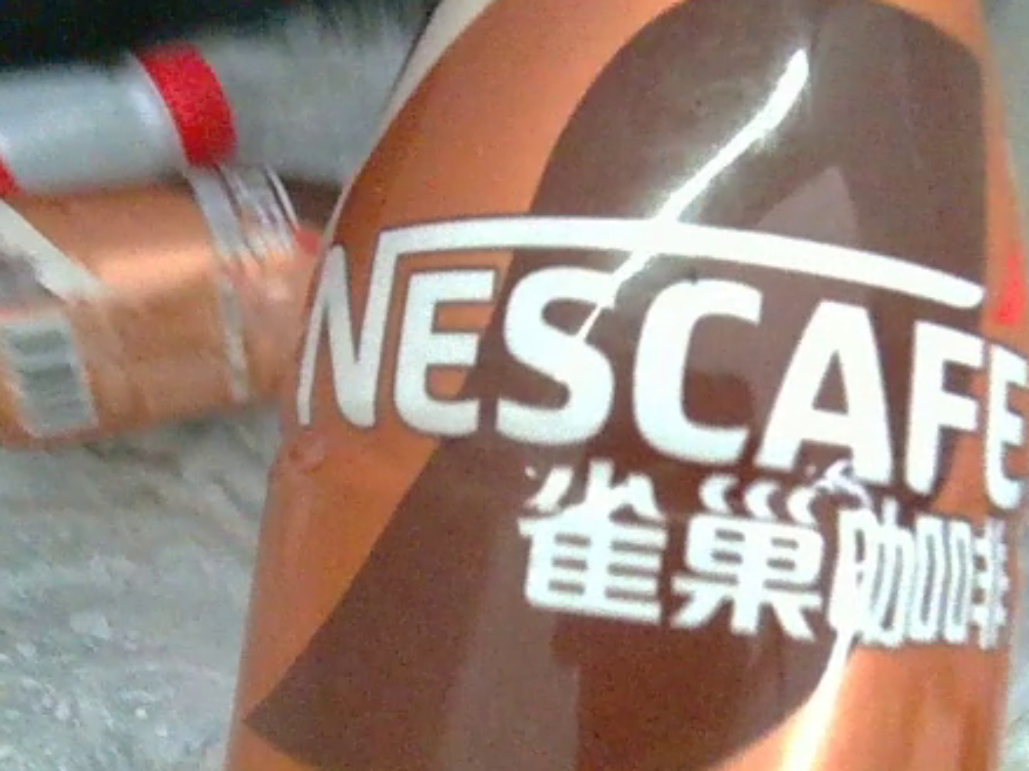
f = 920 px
- Which image half, left or right, should the arm drop a lid in so it is on the other side from the barcode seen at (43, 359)? Return JSON.
- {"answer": "right"}
- To get the barcode out of the picture by the shortest sideways route, do I slide it right or left? Return JSON.
- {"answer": "left"}
- With depth measured from the camera, does `depth(the orange-brown bottle seen at (622, 708)) > depth(the barcode)` hold? Return JSON.
- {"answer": "no"}
